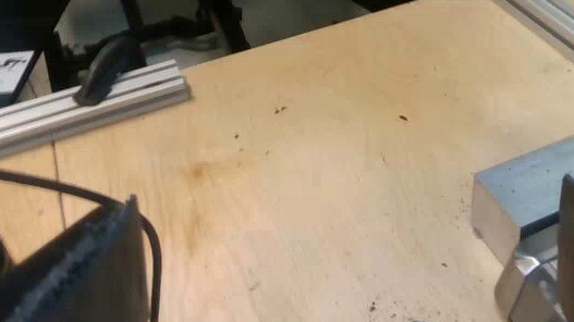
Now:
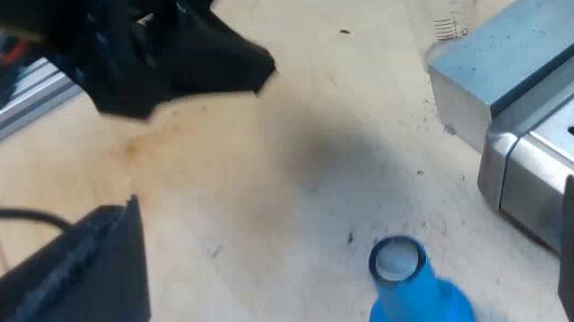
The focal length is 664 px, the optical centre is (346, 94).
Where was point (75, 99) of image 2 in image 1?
[157, 113]
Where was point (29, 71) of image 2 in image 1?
[127, 77]
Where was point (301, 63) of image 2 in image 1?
[359, 136]
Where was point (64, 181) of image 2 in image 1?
[134, 185]
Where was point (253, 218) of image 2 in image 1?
[291, 264]
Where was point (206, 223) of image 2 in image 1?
[250, 257]
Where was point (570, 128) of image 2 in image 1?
out of view
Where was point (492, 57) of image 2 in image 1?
[531, 185]
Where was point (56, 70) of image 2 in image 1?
[146, 84]
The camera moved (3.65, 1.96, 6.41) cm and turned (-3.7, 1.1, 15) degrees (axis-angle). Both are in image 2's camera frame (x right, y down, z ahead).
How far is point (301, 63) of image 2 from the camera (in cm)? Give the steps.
Match in image 1: (359, 136)
Lens distortion: small
Without the rotation = (359, 136) rotated by (3.7, -1.1, -15) degrees = (351, 90)
Parallax in x = 351 - 301 = 50 px
Pixels from centre = 351 - 346 = 5 px
Depth = (focal length * move right - pixels from centre * move ahead) / parallax = (664 * 3.65 - 5 * 6.41) / 50 = (2423.6 - 32.05) / 50 = 2391.55 / 50 = 47.8 cm
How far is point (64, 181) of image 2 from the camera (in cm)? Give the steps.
Match in image 1: (134, 185)
Lens distortion: small
Without the rotation = (134, 185) rotated by (3.7, -1.1, -15) degrees = (147, 196)
Parallax in x = 147 - 64 = 83 px
Pixels from centre = 147 - 346 = -199 px
Depth = (focal length * move right - pixels from centre * move ahead) / parallax = (664 * 3.65 - (-199) * 6.41) / 83 = (2423.6 - (-1275.59)) / 83 = 3699.19 / 83 = 44.6 cm
